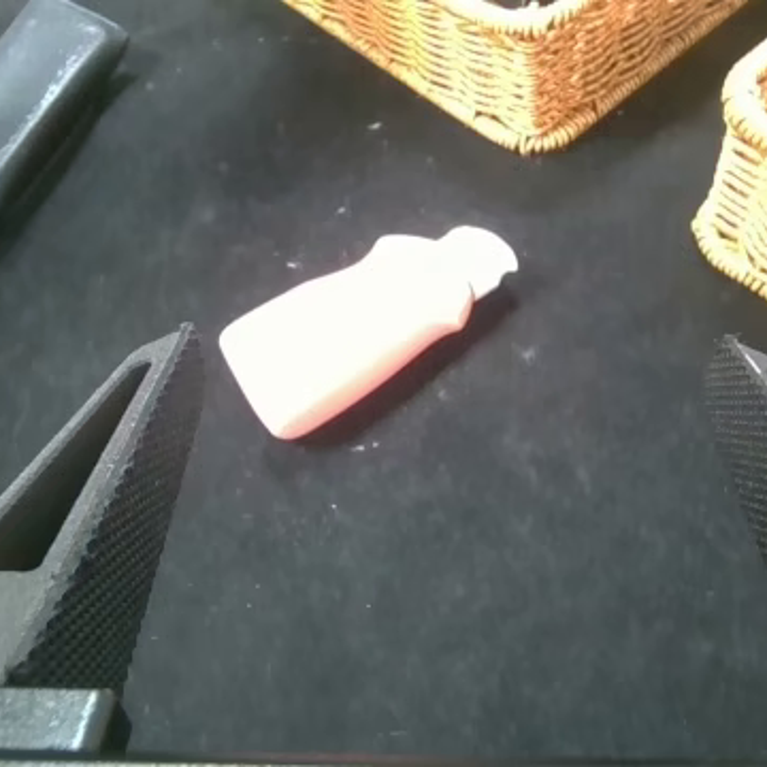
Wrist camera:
[INFO] the pink bottle near 324,341 max extent: 11.6 cm
[INFO] width of the pink bottle near 324,341 in scene: 4.5 cm
